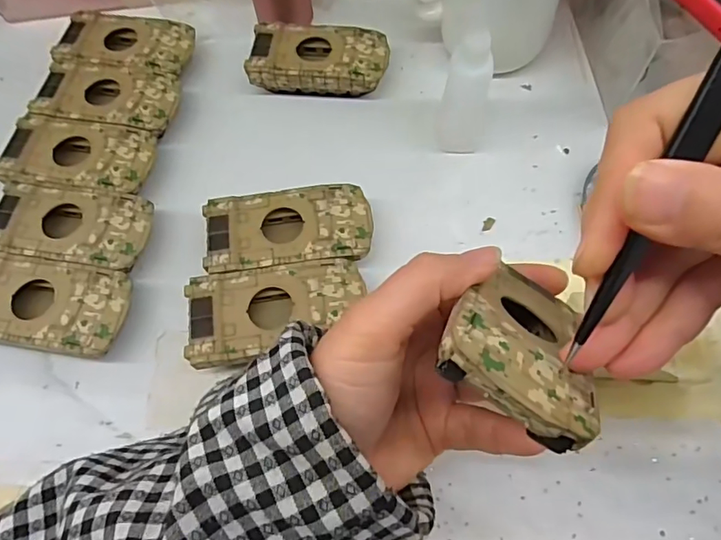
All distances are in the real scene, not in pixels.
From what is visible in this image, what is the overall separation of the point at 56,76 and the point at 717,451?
465 mm

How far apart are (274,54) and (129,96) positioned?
10.3 centimetres

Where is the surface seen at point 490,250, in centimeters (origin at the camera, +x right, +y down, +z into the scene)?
(4.8, -0.7, 18.5)

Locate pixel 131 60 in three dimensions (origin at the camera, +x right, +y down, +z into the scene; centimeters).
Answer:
(-16.4, -14.9, 35.9)

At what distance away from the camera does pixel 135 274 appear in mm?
297

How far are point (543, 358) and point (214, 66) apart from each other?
325mm

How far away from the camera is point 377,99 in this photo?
1.208 ft

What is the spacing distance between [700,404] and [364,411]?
8.07 inches

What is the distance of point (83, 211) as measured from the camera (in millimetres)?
306

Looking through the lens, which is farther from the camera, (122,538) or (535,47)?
(535,47)

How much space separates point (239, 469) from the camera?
0.526ft

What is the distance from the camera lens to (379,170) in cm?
34.9

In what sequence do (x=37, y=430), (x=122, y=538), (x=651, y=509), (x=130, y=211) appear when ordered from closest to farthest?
(x=122, y=538) < (x=651, y=509) < (x=37, y=430) < (x=130, y=211)

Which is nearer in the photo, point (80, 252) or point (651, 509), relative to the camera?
point (651, 509)

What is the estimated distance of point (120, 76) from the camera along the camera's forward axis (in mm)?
352

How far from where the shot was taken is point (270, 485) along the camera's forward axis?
0.515 feet

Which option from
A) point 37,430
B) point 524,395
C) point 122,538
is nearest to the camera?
point 524,395

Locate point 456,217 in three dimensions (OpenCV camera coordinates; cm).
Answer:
(6.1, -3.3, 32.0)

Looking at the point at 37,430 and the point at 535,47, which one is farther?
the point at 535,47

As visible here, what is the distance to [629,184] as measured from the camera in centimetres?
11.9

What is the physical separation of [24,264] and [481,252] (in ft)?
0.865

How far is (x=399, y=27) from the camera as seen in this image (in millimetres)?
393

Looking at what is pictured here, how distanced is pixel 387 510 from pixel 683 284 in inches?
4.56
